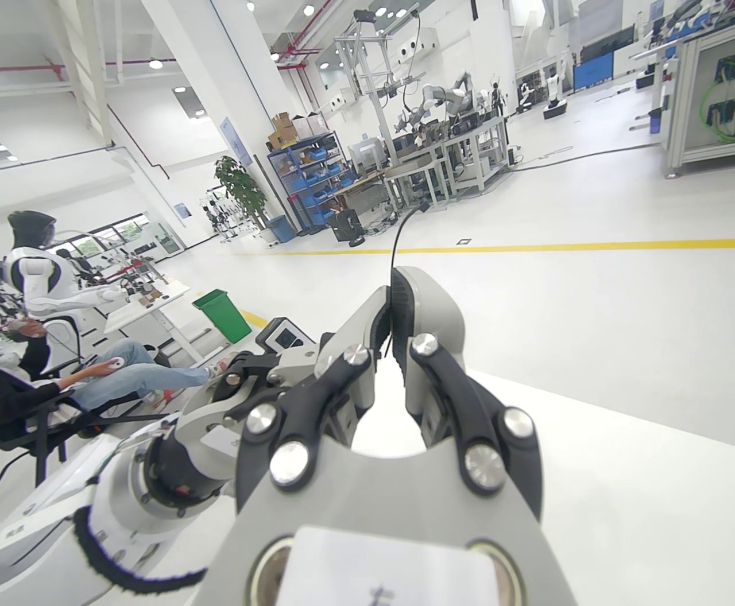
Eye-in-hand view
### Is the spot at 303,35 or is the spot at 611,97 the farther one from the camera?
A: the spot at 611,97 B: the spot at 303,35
B: the spot at 303,35

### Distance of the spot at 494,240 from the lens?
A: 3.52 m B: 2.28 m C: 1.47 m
B: 2.28 m

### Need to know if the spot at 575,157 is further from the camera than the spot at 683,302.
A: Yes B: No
A: Yes

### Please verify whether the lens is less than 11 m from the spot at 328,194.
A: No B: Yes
B: Yes

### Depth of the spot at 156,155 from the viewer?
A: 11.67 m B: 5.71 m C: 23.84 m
B: 5.71 m

